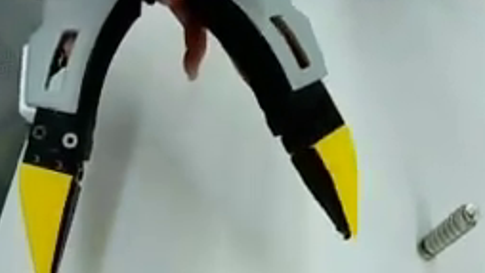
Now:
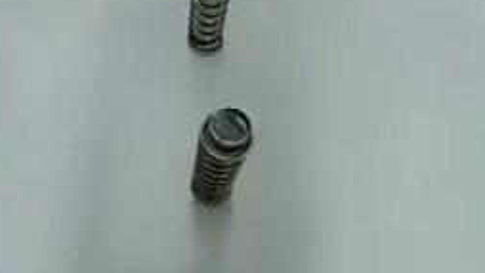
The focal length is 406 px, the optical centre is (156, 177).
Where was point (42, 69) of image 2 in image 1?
[321, 267]
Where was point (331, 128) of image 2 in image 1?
out of view
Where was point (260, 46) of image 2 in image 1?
[451, 250]
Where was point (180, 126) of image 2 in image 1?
out of view
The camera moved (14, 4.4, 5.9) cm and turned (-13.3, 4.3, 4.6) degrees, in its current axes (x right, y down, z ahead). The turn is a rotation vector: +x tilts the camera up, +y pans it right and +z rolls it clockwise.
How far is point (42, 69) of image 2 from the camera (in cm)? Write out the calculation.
Match in image 1: (321, 267)
Lens distortion: too large to triangulate
Depth by eye ≈ 18.4 cm
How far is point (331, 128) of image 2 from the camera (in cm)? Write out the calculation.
Match in image 1: out of view, so can't triangulate
Depth by eye ≈ 17.2 cm
